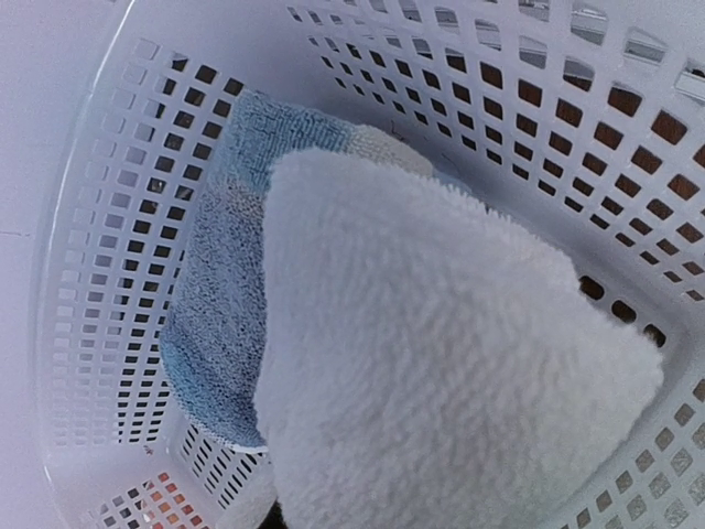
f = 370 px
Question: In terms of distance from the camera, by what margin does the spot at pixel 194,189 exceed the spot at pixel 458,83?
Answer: Roughly 6.5 cm.

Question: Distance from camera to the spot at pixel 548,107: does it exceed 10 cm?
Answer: no

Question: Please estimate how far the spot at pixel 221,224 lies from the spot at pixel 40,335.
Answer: Looks like 12.4 cm.

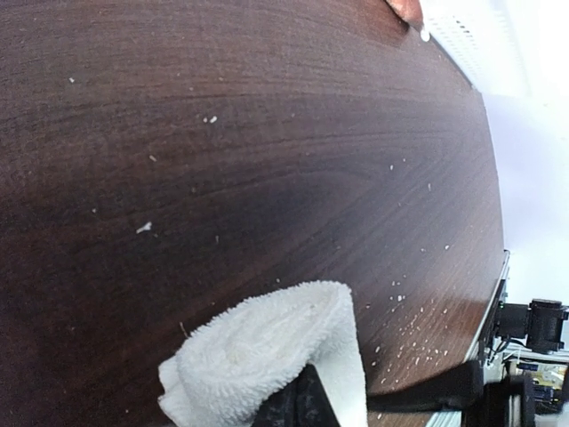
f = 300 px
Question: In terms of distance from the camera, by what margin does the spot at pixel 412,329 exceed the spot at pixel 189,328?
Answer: Roughly 11.5 cm.

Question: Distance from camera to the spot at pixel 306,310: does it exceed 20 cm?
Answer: no

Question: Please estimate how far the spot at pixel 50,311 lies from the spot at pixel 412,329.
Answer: Looks like 23.1 cm.

